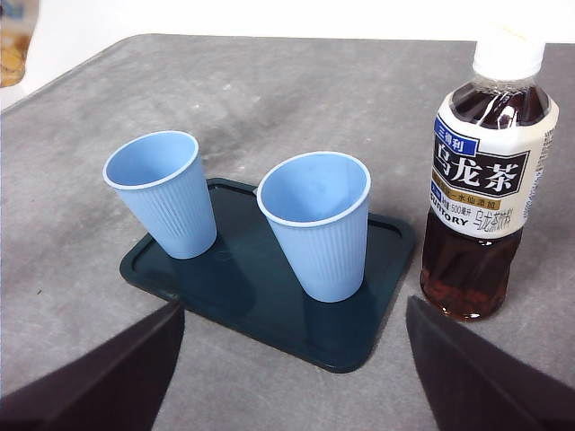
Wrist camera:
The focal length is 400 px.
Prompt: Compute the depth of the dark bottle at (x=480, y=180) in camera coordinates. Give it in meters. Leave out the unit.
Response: 0.22

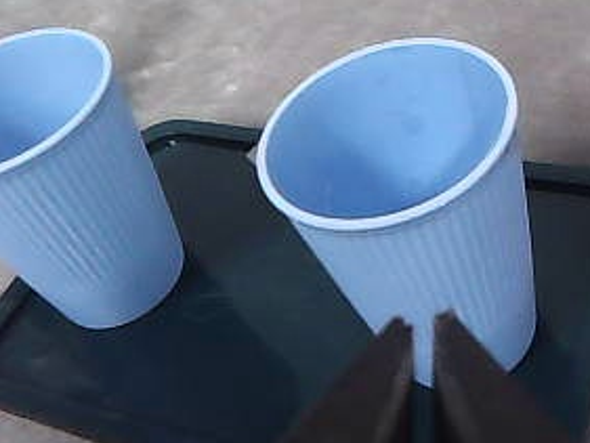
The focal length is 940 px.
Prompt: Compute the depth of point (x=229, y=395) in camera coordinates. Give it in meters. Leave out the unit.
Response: 0.38

